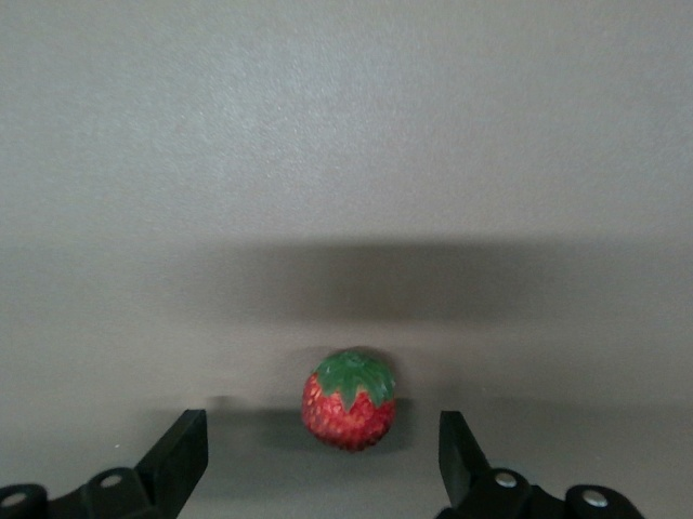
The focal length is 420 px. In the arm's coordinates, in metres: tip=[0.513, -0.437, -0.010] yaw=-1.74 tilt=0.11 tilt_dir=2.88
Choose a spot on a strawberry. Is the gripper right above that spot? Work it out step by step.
Strawberry: pixel (348, 400)
Where the gripper would land: (323, 422)
Offset right in the picture ~ 0.010 m
Offset up in the picture ~ 0.021 m
Picture right, in the arm's axes = (cos(yaw), sin(yaw)) = (cos(-1.74), sin(-1.74)) = (-0.168, -0.986)
Picture up, in the arm's axes = (-sin(yaw), cos(yaw)) = (0.986, -0.168)
Move = offset right * picture right + offset up * picture up = 0.010 * (-0.168, -0.986) + 0.021 * (0.986, -0.168) = (0.019, -0.013) m
New position = tip + move = (0.513, -0.437) + (0.019, -0.013) = (0.532, -0.450) m
Distance to move = sqrt(0.019**2 + (-0.013)**2) = 0.023 m
Lined up (within 0.02 m)? 0.023 >= 0.02, so no
